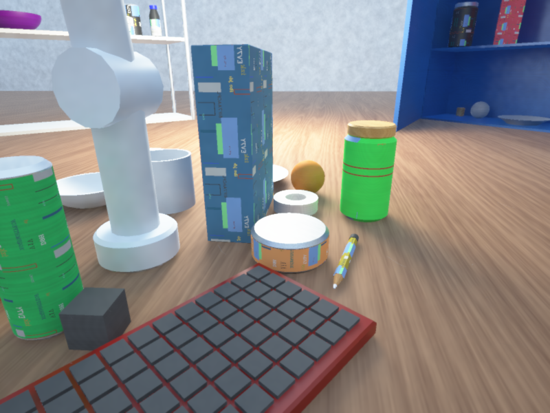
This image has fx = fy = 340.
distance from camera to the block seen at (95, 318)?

9.5 inches, roughly.

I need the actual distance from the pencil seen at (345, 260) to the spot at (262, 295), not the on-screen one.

Estimated: 4.2 inches.

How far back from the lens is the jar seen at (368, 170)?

17.0 inches from the camera.

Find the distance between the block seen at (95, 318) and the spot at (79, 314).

My estimate is 0.5 inches.

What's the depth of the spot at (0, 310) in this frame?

11.7 inches, roughly.

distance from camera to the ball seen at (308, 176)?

The camera is 21.1 inches from the ball seen at (308, 176).

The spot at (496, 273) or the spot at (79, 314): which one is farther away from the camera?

Probably the spot at (496, 273).

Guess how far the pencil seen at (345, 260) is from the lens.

Close to 13.8 inches.

